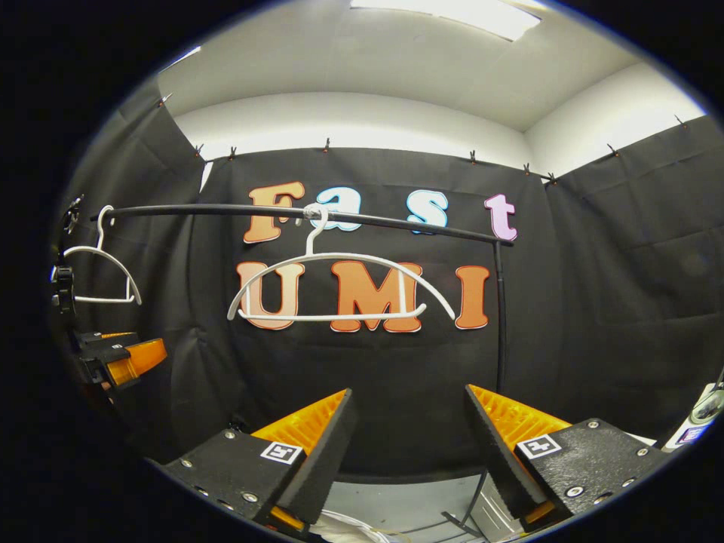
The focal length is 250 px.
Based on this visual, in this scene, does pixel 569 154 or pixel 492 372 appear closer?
pixel 492 372

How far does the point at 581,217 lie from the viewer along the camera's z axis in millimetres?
861

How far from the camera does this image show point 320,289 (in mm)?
1034

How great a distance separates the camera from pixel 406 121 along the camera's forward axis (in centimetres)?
167.1

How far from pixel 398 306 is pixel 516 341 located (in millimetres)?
619

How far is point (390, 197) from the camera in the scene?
3.566 feet

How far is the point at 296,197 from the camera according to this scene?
109.4 cm

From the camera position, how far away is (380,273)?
1038mm

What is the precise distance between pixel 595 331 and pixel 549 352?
29.6cm

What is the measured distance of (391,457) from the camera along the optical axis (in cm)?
83.1

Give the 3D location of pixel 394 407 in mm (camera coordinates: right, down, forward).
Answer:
(114, 669, 884)

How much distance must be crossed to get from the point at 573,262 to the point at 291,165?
1.645m

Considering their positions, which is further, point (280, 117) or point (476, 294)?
point (280, 117)

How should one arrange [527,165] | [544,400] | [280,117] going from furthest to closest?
[280,117] → [527,165] → [544,400]

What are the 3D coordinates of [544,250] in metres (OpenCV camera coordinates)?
(0.972, -0.141, 1.017)

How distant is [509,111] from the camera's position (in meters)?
1.526

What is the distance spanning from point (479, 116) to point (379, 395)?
2721 millimetres

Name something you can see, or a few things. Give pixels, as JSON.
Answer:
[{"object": "hanger", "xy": [334, 256]}]
